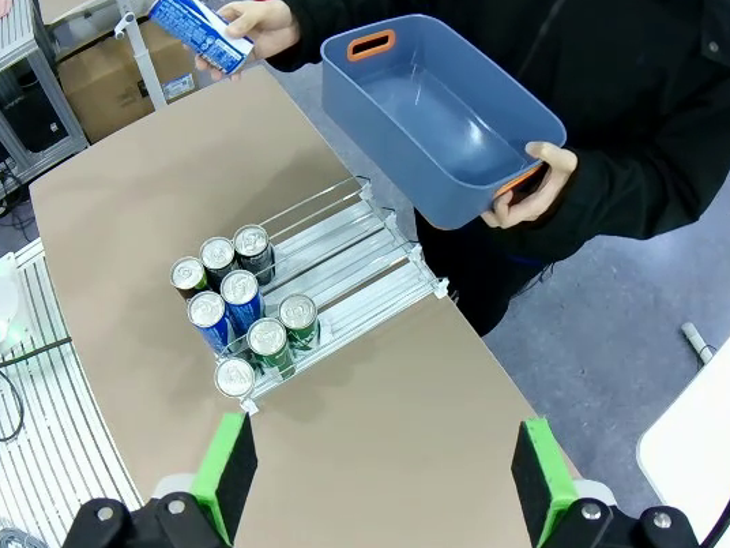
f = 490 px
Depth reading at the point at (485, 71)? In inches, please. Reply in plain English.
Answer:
23.5 inches or so.
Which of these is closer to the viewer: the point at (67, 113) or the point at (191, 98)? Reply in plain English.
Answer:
The point at (191, 98) is the nearer one.
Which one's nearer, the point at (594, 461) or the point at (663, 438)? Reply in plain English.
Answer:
Pretty sure it's the point at (663, 438).
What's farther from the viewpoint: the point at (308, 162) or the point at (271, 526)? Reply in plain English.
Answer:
The point at (308, 162) is farther.
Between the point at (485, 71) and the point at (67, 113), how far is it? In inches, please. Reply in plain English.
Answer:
About 70.5 inches apart.
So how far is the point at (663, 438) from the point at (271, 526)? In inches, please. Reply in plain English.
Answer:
The distance is about 26.6 inches.
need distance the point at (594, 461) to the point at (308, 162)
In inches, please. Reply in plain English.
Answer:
Best guess: 57.4 inches.
